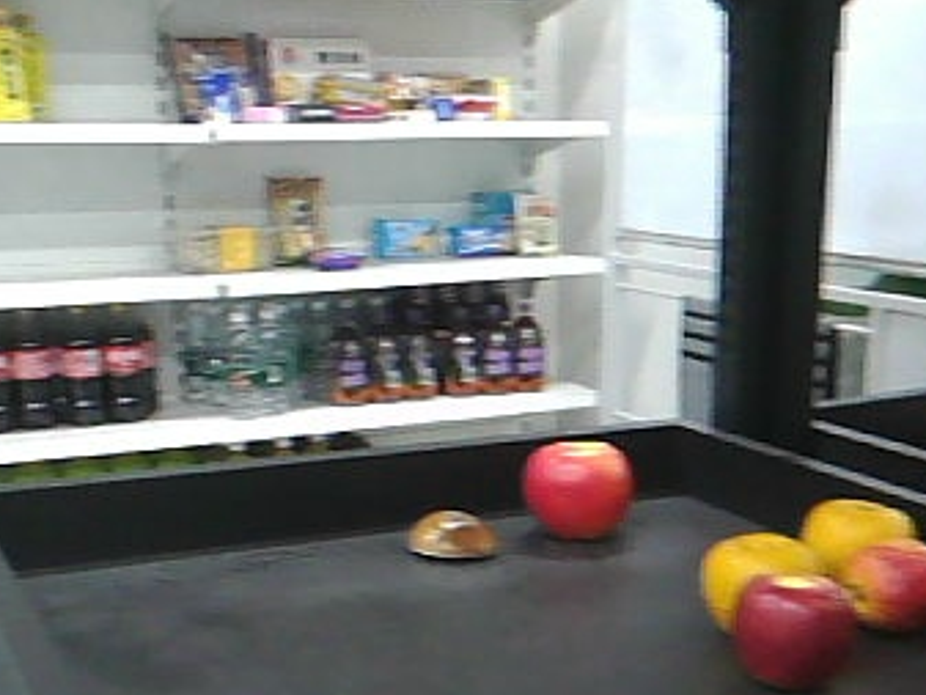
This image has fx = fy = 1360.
Based on the image, is the dark red apple near <798, 627> less than 0.1 m across? True or false?

true

Along the camera's axes, how far is it from the dark red apple near <798, 627> to the bright red apple near <894, 580> in each of left/right, up/down and forward/back? No need to be exact.

right 0.10 m; up 0.03 m; forward 0.10 m

